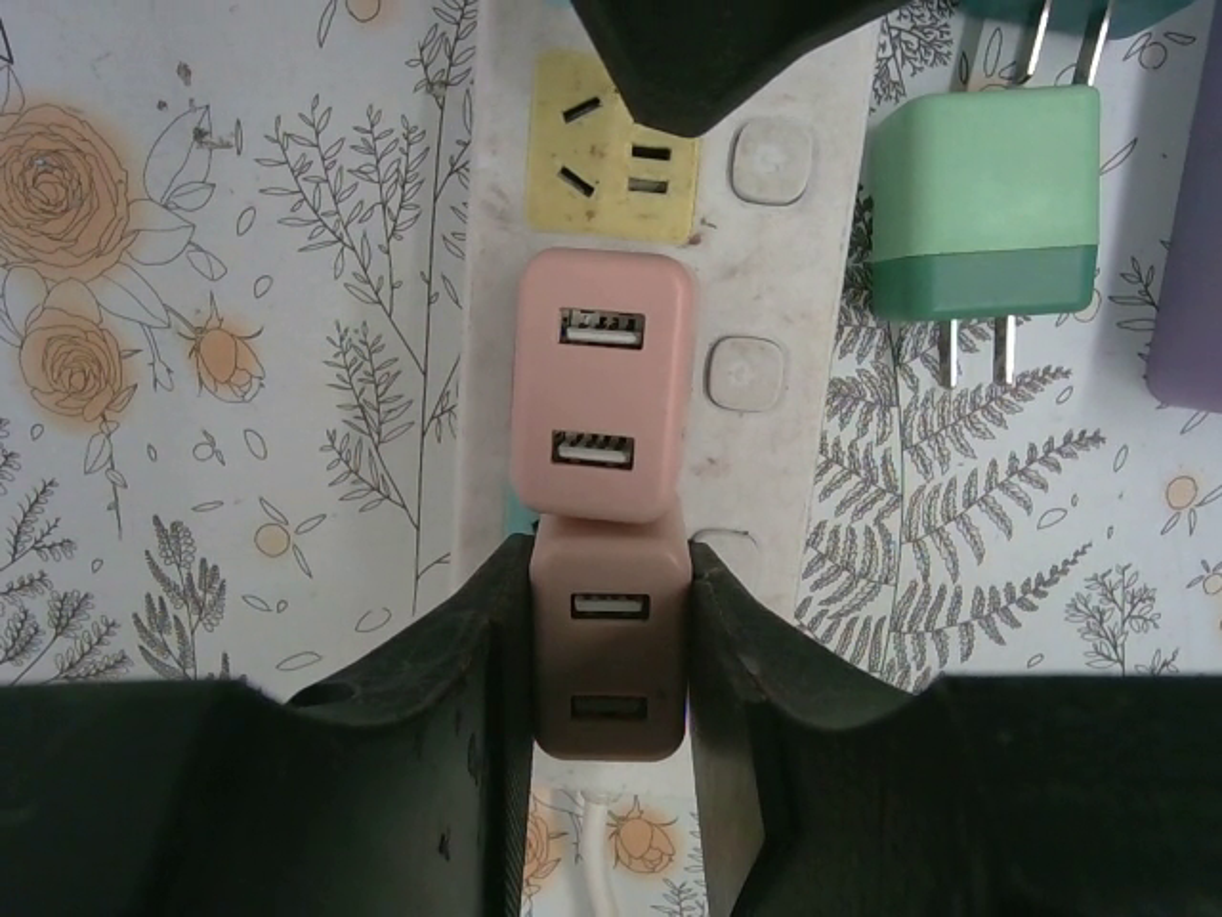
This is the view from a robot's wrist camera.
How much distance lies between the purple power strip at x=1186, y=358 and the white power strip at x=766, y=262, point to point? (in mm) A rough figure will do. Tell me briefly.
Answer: The distance is about 104 mm.
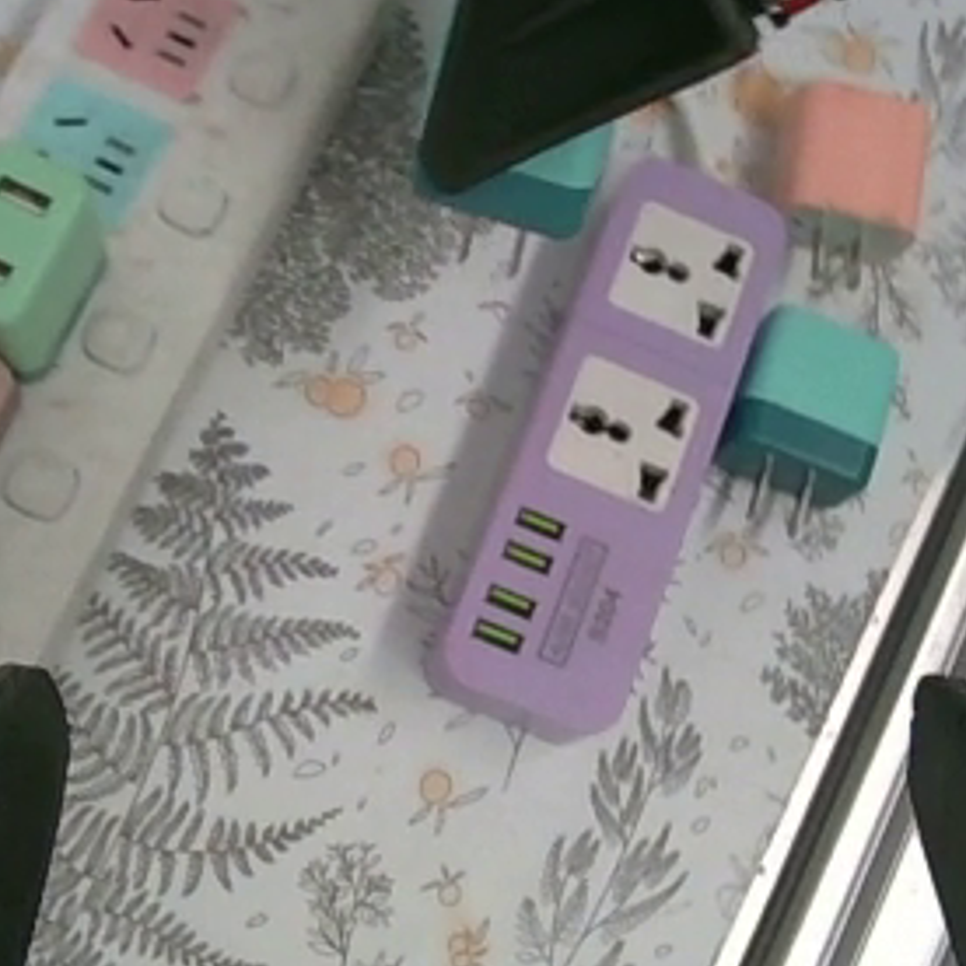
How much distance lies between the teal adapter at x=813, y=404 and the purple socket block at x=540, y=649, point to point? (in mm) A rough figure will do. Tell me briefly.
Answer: The distance is about 105 mm.
